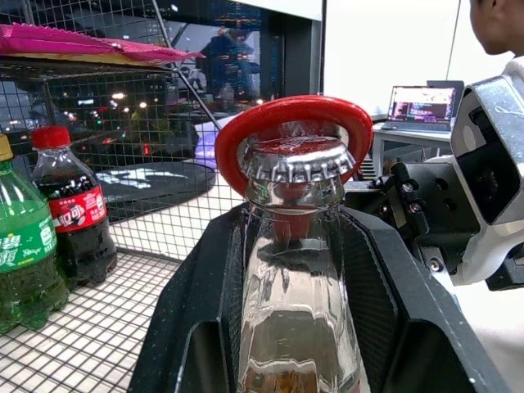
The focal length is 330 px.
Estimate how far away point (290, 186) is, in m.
0.07
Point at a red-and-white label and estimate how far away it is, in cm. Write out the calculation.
Pixel: (83, 210)
Edge pixels: (74, 196), (83, 227)
Size in the image = √((83 − 74)² + (227 − 196)²) = 32 px
Physical size ≈ 3.0 cm
Depth = focal length × physical size ÷ size in the image = 330 × 3.0 ÷ 32 = 30.9 cm
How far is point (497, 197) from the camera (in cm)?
12.3
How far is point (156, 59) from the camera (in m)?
0.23
